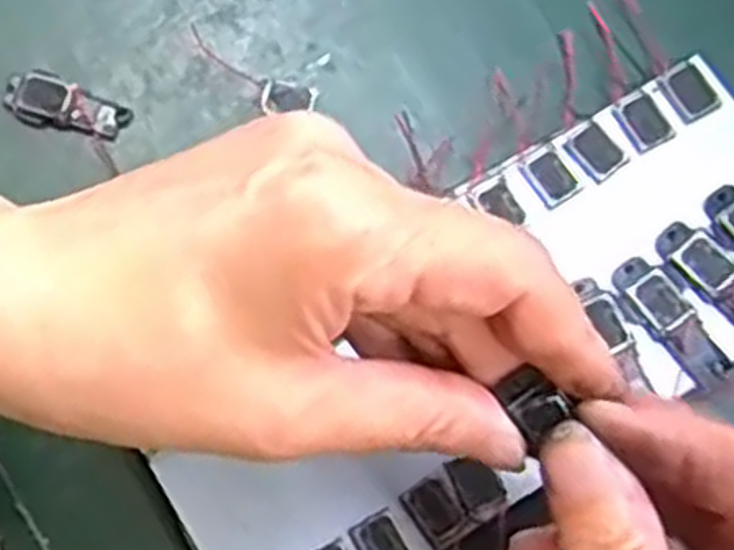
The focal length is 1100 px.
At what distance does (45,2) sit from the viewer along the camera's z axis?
346 millimetres

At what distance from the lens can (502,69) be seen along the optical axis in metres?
0.345

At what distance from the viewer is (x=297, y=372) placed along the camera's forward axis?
0.222 m

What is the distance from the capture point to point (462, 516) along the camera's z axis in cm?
30.2

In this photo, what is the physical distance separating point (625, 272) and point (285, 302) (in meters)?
0.142

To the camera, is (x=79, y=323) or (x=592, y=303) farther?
(x=592, y=303)

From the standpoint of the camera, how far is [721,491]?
22.7 centimetres

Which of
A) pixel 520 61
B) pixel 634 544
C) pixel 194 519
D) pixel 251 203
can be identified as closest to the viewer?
pixel 251 203

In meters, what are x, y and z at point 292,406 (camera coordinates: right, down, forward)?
(-0.015, 0.027, 0.223)

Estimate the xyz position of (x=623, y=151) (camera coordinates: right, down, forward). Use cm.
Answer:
(7.6, -3.7, 32.8)

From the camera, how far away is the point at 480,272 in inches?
8.50

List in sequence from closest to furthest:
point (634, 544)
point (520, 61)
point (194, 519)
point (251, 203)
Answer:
point (251, 203)
point (634, 544)
point (194, 519)
point (520, 61)

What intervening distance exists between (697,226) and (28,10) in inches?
8.55

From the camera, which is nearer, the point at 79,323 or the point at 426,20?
the point at 79,323

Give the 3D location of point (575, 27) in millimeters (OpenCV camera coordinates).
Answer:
(66, -78, 347)

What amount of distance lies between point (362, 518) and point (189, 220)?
125 millimetres

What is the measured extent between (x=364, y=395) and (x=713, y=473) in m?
0.072

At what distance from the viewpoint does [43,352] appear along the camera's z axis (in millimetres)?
212

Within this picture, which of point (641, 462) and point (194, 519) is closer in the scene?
point (641, 462)

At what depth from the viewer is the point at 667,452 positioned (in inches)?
9.05

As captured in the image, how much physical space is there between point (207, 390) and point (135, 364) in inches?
0.60

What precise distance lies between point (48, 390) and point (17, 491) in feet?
0.365

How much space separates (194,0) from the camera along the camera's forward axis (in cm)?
34.9
